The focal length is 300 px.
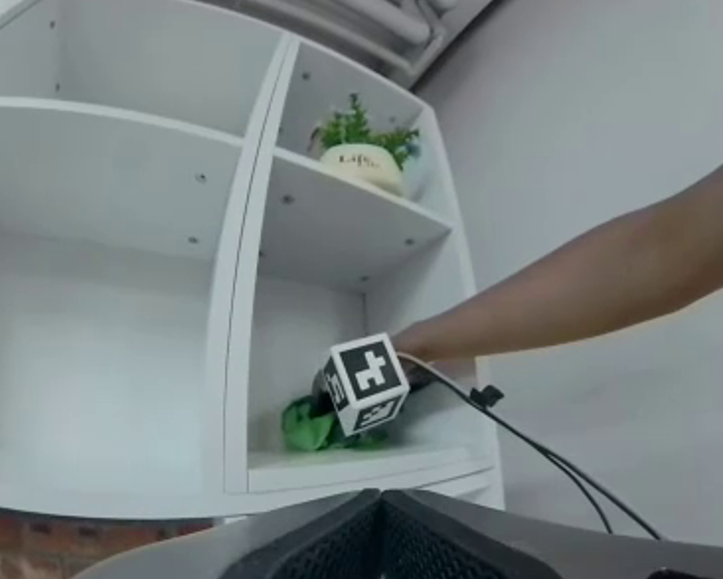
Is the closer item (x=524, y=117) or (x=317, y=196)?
(x=317, y=196)

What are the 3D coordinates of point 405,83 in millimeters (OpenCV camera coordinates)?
(181, -890, 1188)

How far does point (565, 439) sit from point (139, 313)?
80.3 centimetres

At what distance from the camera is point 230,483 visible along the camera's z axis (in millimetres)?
162

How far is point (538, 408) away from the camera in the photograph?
559 millimetres

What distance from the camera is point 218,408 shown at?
18.1cm

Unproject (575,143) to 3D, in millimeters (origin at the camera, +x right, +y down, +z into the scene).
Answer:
(509, -375, 613)

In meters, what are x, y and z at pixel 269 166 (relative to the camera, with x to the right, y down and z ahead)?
(-0.091, -0.124, 0.289)

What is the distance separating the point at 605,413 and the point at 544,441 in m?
0.147

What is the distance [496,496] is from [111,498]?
0.365 m

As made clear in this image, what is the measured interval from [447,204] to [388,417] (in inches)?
12.65

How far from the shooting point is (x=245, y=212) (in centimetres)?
25.7

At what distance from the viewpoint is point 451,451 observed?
269 mm

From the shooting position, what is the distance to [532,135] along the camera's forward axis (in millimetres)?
724

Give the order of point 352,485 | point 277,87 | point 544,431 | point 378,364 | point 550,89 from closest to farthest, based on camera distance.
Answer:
point 352,485 < point 378,364 < point 277,87 < point 544,431 < point 550,89

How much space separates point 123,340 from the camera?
35.4 cm

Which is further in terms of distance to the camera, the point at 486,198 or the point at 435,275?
the point at 486,198

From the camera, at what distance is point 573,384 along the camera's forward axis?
0.510 meters

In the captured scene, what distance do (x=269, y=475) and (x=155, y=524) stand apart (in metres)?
0.348

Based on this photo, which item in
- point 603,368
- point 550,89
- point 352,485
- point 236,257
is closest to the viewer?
point 352,485

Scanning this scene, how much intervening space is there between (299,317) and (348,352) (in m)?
0.240

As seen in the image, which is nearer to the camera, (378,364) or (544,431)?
(378,364)

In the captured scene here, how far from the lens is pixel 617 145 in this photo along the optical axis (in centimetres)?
52.3
